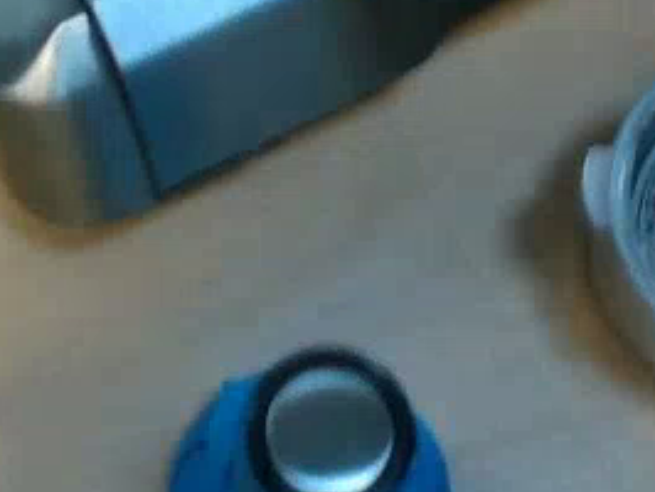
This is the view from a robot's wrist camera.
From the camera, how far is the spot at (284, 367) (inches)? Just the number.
8.3
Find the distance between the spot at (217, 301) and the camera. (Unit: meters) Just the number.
0.284
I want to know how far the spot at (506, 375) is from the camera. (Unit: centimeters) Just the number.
28.3
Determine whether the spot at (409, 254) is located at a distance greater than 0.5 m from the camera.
no
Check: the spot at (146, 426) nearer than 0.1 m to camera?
no
